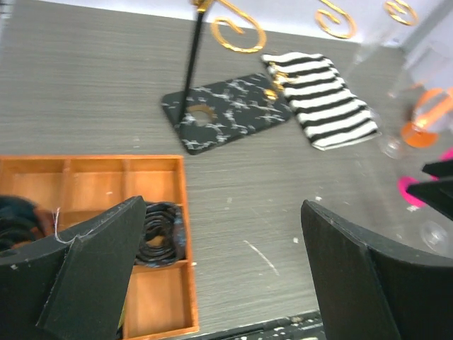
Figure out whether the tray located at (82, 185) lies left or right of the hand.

Left.

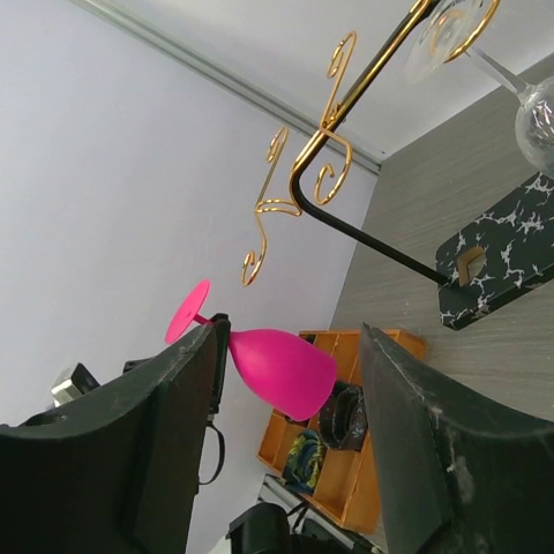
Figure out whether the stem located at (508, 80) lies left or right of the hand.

Right.

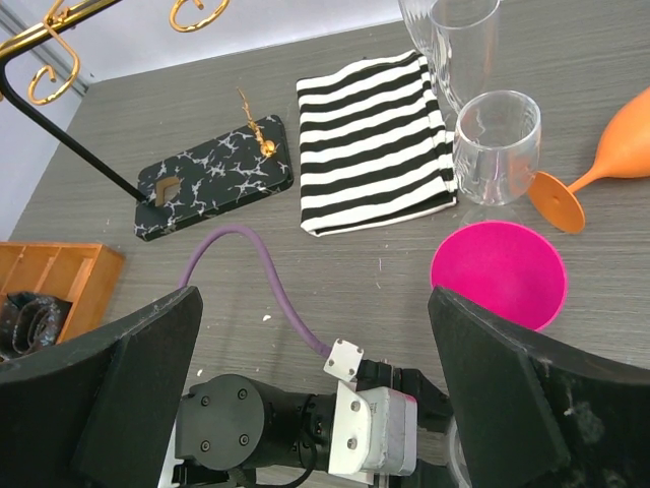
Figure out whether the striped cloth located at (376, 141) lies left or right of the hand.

Right.

